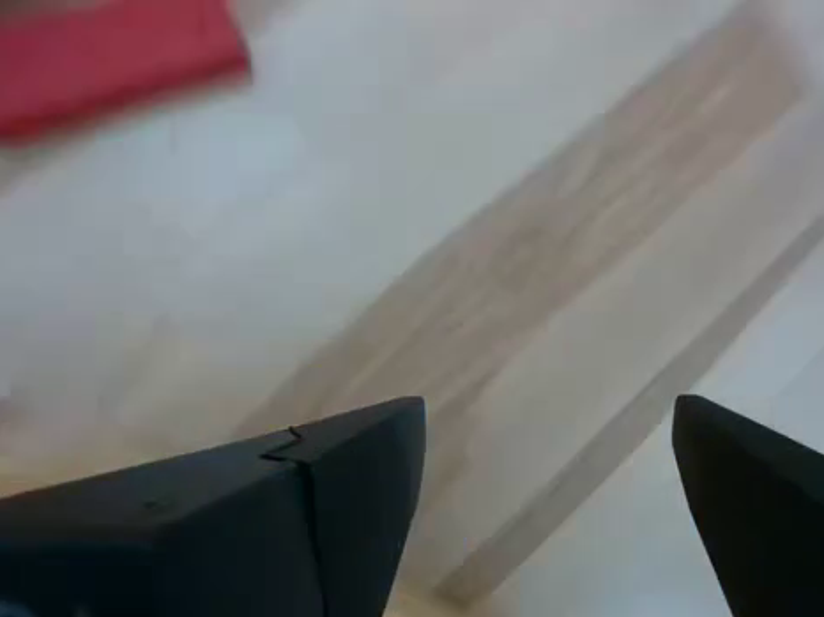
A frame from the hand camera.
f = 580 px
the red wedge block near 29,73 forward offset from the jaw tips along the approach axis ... 6.3 centimeters
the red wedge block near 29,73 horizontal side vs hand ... left
